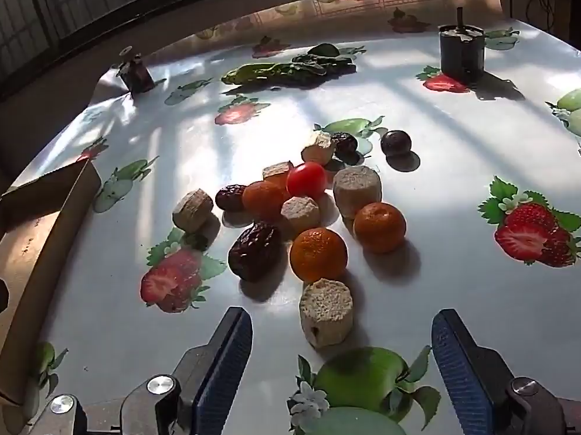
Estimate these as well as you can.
Input: If the frame stays fixed, which way must the picture move to put the dark round fruit at (396,141) in the centre, left or right?
Output: left
Input: To crop the tomato at (308,178) out of this picture while leaving the dark round fruit at (396,141) in, which edge, right or left, should the crop come from?
Output: left
